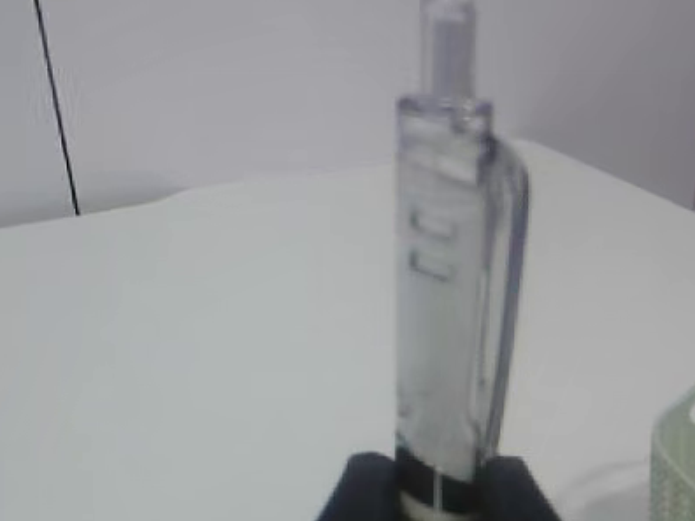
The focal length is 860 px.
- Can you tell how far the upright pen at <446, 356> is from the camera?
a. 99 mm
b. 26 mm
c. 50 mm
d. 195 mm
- a
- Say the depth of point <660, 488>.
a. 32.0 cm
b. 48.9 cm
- a
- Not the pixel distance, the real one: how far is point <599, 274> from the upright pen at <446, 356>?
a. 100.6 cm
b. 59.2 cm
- b
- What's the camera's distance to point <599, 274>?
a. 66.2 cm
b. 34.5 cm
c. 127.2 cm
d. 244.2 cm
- a
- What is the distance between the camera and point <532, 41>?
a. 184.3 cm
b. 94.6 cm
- b
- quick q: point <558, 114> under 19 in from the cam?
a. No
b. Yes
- a
